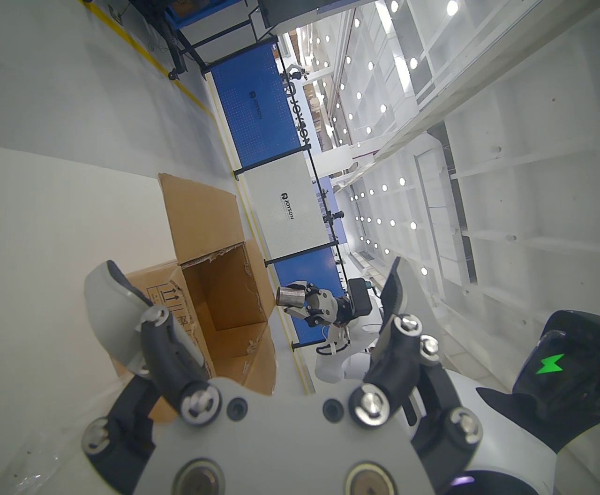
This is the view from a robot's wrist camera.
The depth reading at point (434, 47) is three hundred seventy-two centimetres.
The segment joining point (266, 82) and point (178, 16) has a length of one hundred twenty centimetres.
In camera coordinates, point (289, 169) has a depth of three hundred twelve centimetres.
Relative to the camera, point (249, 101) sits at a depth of three hundred five centimetres.
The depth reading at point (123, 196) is forty-three centimetres.
